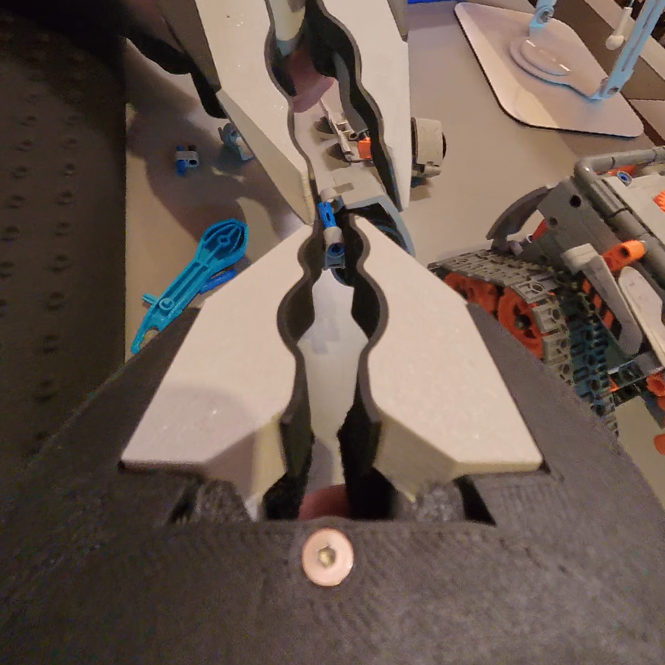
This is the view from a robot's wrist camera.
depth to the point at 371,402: 7.6 centimetres.
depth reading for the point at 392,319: 9.1 centimetres.
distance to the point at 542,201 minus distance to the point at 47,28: -7.9 centimetres.
